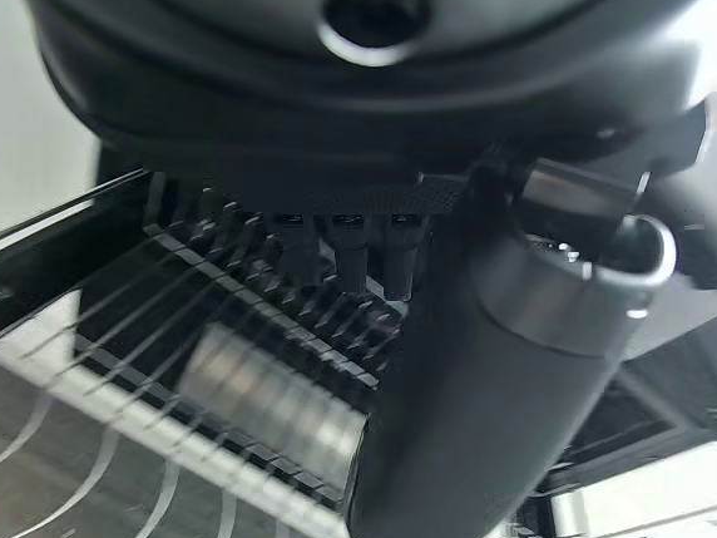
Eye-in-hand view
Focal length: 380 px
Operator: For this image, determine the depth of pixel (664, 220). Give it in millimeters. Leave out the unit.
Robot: 190
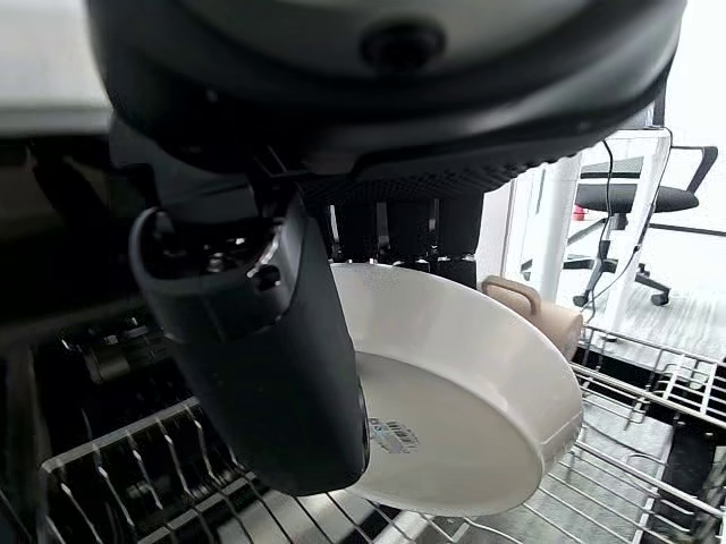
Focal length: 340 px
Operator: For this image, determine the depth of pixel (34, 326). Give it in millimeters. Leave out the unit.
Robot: 175
